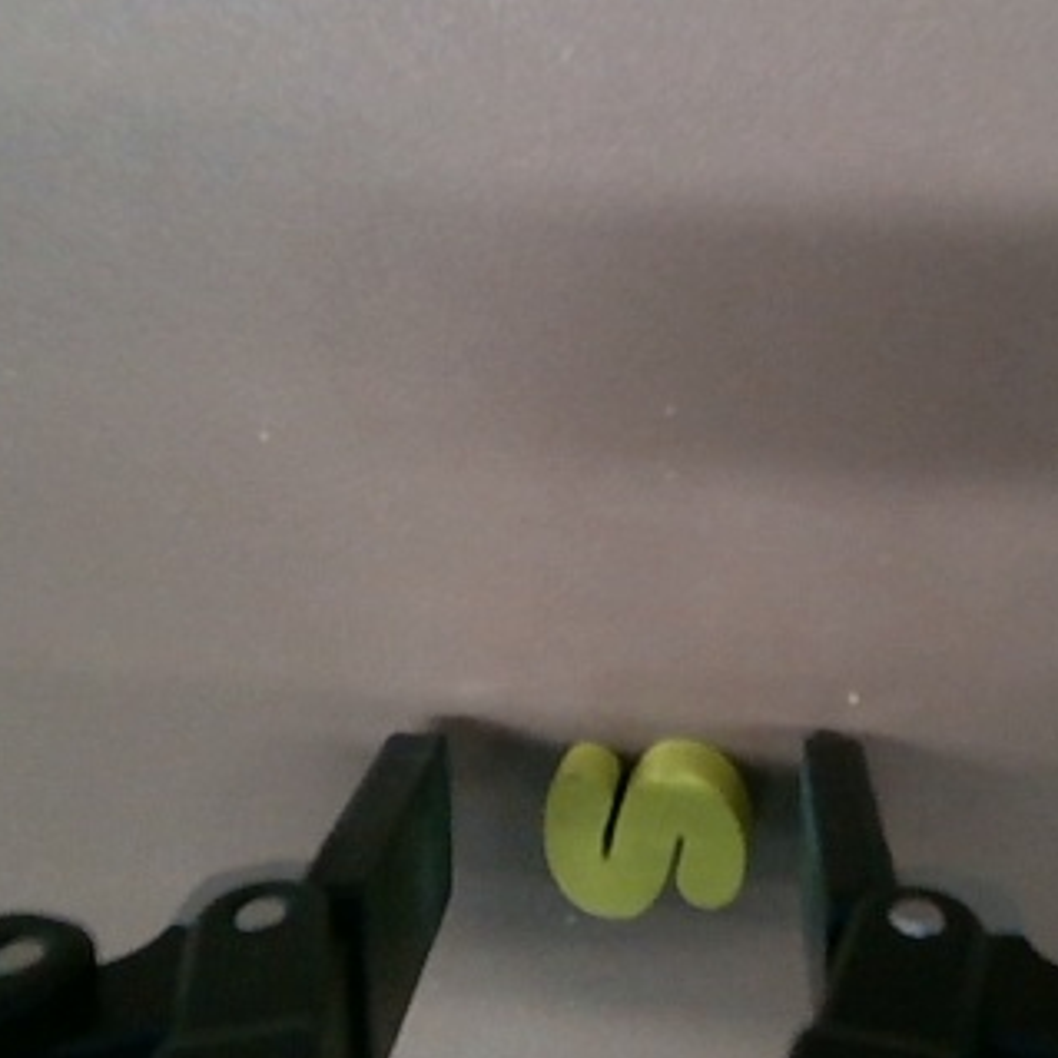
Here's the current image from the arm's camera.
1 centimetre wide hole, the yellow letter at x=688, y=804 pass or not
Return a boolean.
False
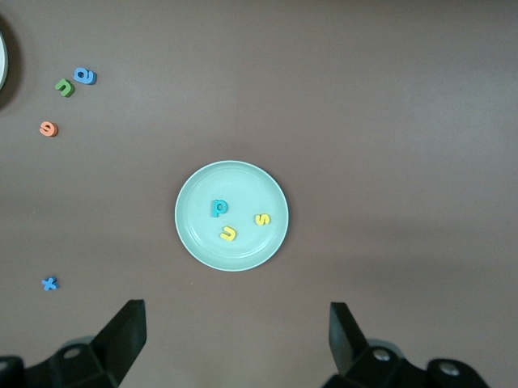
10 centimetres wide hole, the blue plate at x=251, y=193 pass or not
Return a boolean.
False
